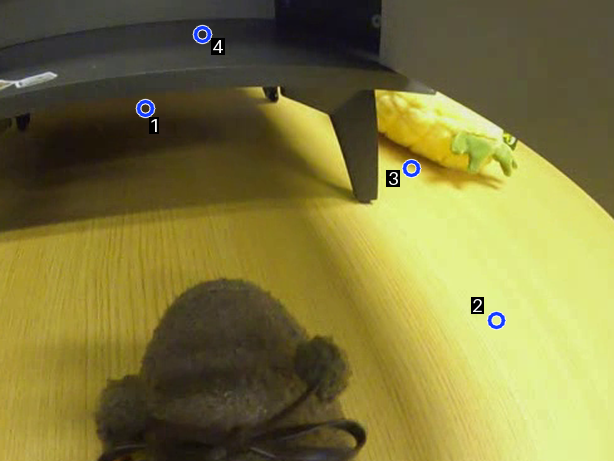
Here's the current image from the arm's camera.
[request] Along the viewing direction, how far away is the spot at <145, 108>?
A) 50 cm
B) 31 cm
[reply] A
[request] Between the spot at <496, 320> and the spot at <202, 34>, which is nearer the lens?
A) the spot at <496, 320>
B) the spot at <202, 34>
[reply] A
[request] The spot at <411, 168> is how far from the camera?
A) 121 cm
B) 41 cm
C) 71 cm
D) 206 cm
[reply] B
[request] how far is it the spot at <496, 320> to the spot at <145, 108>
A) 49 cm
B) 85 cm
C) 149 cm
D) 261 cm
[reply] A
